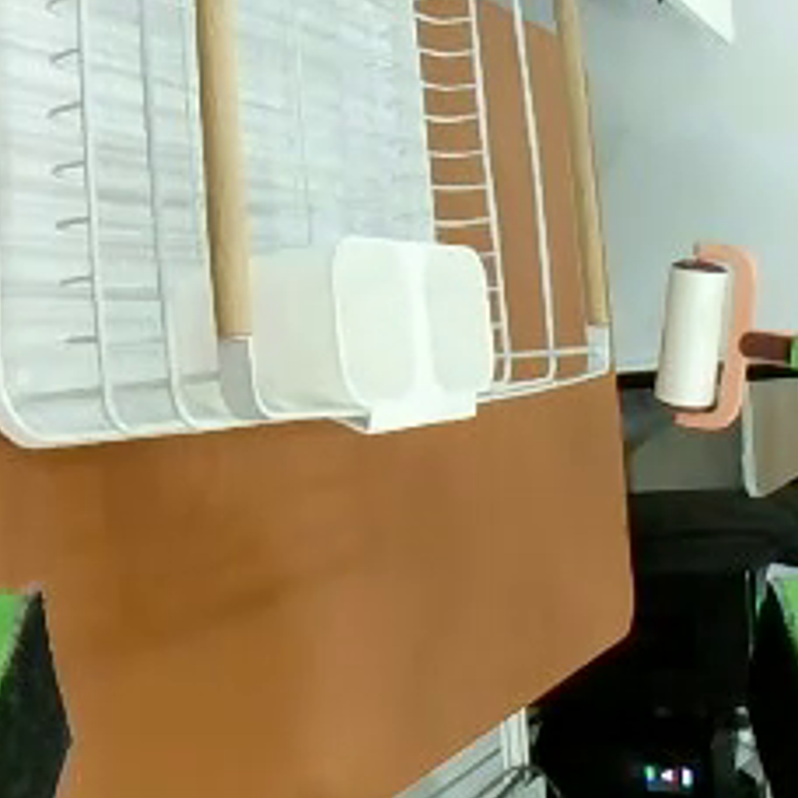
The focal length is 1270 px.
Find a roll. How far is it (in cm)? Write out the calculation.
Position in the image: (691, 348)
Edges: (684, 409), (703, 259)
Apparent span = sqrt((703 - 684)^2 + (409 - 259)^2) = 151 px
Actual span ≈ 11.1 cm
Depth = focal length * actual span / apparent span = 1270 * 11.1 / 151 = 93.4 cm
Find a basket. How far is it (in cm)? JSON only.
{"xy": [271, 36], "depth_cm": 77.0}
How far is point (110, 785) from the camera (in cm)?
56.0
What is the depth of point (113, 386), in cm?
59.6
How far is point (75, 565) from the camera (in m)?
0.57
